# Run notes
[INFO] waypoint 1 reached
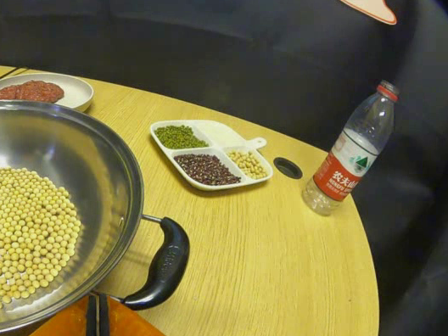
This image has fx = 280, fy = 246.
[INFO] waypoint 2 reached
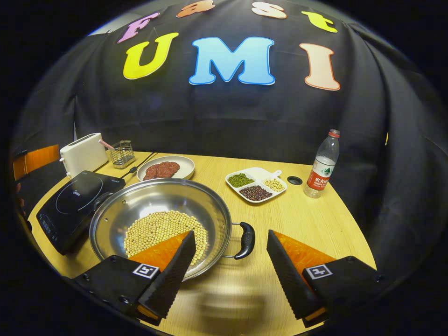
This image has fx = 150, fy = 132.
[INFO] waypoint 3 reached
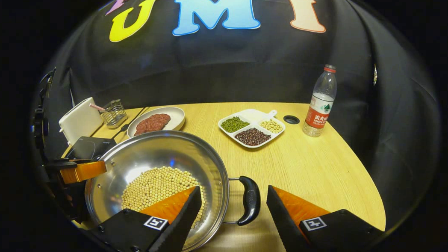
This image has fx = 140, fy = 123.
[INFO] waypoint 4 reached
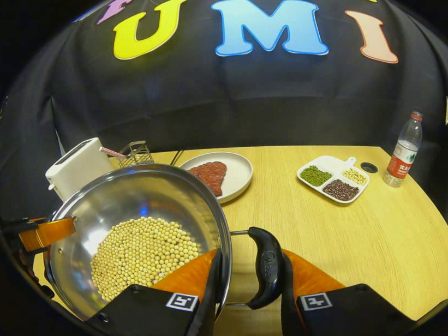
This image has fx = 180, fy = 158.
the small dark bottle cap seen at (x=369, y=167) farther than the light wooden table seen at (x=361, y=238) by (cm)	16.8
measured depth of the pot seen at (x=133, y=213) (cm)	23.9
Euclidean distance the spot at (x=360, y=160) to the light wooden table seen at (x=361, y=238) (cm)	32.8
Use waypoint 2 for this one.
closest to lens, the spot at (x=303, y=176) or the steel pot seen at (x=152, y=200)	steel pot seen at (x=152, y=200)
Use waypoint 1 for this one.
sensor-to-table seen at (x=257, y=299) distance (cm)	23.7
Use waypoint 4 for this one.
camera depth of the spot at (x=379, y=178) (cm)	33.7
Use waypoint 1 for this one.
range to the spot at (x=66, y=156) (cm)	23.1
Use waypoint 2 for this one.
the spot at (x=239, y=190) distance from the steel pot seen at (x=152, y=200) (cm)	23.7
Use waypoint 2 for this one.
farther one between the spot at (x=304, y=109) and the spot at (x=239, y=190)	spot at (x=304, y=109)
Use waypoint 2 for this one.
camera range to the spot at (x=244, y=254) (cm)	18.0
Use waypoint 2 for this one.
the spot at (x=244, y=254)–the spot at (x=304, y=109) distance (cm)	63.0
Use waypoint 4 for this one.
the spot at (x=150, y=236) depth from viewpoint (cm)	20.7
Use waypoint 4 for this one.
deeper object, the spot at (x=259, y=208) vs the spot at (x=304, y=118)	spot at (x=304, y=118)
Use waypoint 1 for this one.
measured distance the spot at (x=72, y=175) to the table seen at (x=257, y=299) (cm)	22.7
